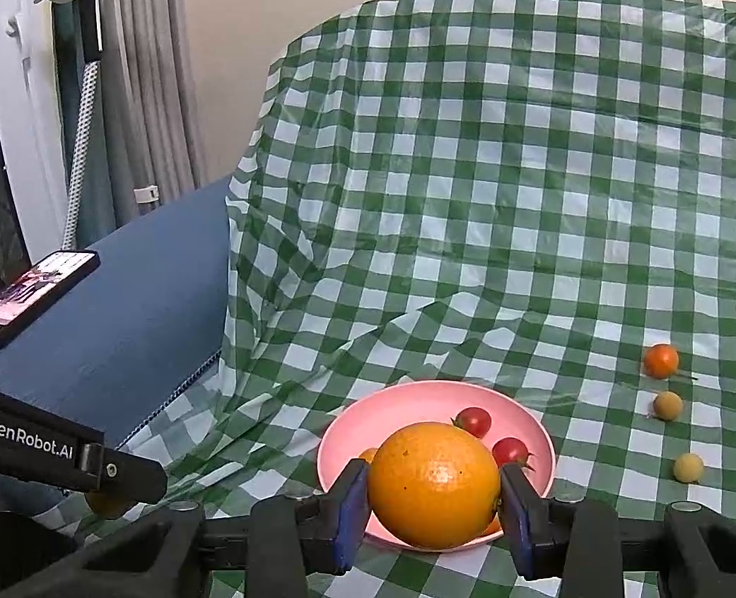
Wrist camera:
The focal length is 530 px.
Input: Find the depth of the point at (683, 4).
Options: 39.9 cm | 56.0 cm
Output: 56.0 cm
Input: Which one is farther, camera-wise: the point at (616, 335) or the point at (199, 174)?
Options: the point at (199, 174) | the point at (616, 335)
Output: the point at (199, 174)
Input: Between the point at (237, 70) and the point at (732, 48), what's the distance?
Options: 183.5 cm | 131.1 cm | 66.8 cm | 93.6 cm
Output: 93.6 cm
